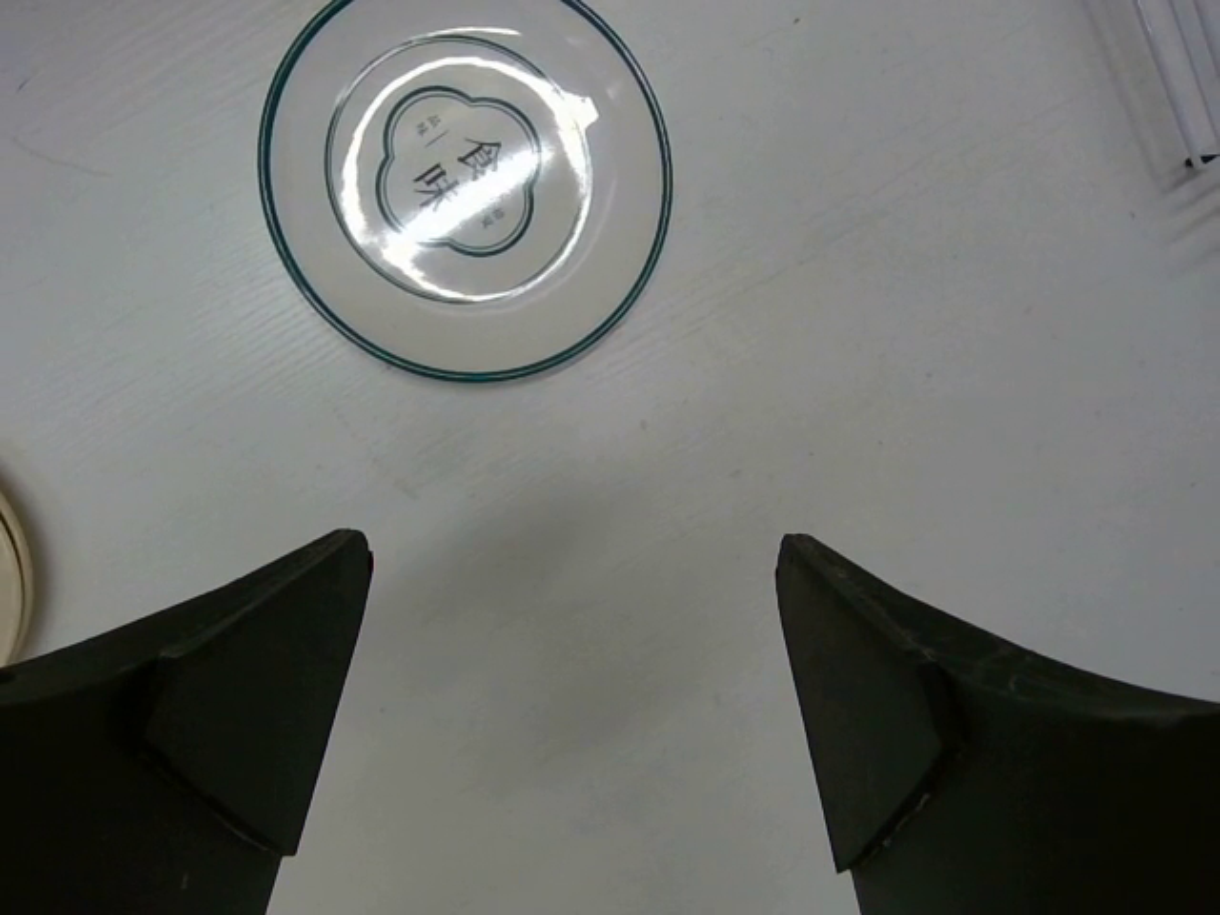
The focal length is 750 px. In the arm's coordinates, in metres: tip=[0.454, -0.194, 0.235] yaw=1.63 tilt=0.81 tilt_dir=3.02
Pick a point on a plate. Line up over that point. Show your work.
Plate: at (467, 166)
Going straight down, the gripper lands at: (509, 457)
Offset right in the image ≈ -0.018 m
Offset up in the image ≈ 0.135 m
Image right, in the arm's axes = (cos(yaw), sin(yaw)) = (cos(1.63), sin(1.63)) = (-0.059, 0.998)
Image up, in the arm's axes = (-sin(yaw), cos(yaw)) = (-0.998, -0.059)
Move = offset right · image right + offset up · image up = -0.018 · (-0.059, 0.998) + 0.135 · (-0.998, -0.059) = (-0.134, -0.026) m
Target = tip + move = (0.454, -0.194) + (-0.134, -0.026) = (0.320, -0.220) m
Length of the move = √((-0.134)² + (-0.026)²) = 0.136 m
Already lined up (within 0.02 m)? 0.136 ≥ 0.02, so no
